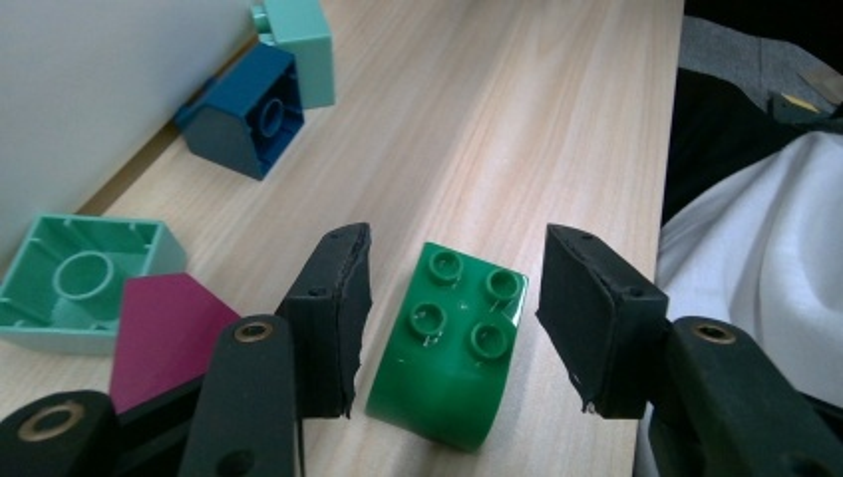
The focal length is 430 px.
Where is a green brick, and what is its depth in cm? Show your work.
Location: (452, 344)
Edges: (422, 434), (481, 262)
Size in the image = sqrt((481 - 422)^2 + (434 - 262)^2) = 182 px
Physical size ≈ 4.9 cm
Distance = focal length * physical size / size in the image = 430 * 4.9 / 182 = 11.6 cm
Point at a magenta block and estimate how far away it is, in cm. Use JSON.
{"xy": [164, 332], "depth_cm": 9.3}
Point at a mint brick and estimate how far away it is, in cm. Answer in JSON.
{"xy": [84, 277], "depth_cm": 11.0}
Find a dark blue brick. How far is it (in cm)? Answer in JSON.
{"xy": [243, 120], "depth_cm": 12.6}
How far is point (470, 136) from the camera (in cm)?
17.4
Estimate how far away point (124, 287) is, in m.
0.097
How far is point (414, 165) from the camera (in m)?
0.163
